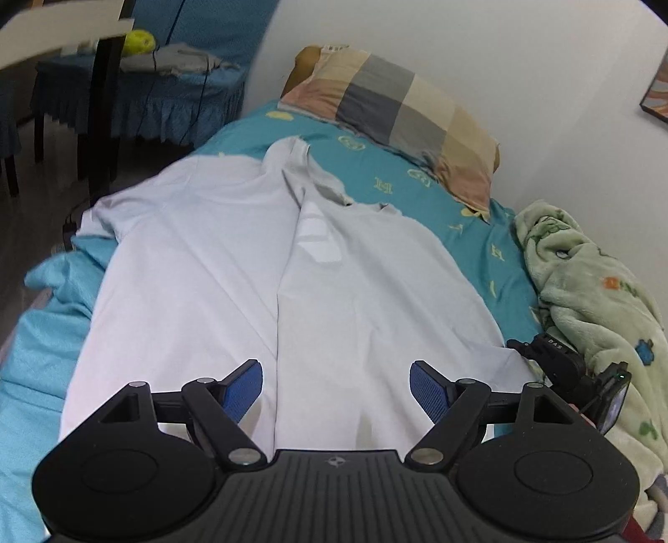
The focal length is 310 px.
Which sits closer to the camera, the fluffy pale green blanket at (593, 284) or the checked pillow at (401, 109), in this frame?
fluffy pale green blanket

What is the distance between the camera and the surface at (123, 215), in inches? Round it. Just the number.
11

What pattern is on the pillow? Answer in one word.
Checked

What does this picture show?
A black gripper is in front of a bed with white garments spread over a teal sheet, with a pillow at the far end.

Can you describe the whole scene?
White garments lie spread out on a bed with a teal sheet, with a pillow at the head and a fluffy pale green blanket bunched along the right side. Black gripper jaws with blue pads fill the foreground, and another black device is visible at the right. Blue fabric-covered furniture stands on a dark floor in the background at the left, and the wall behind the bed is white.

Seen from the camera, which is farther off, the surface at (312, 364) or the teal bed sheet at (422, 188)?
teal bed sheet at (422, 188)

